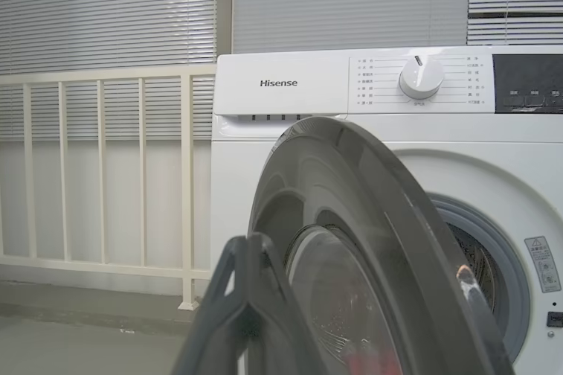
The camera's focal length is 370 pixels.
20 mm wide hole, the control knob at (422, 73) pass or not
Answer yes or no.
no
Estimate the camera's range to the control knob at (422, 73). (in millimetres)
Approximately 474 mm.
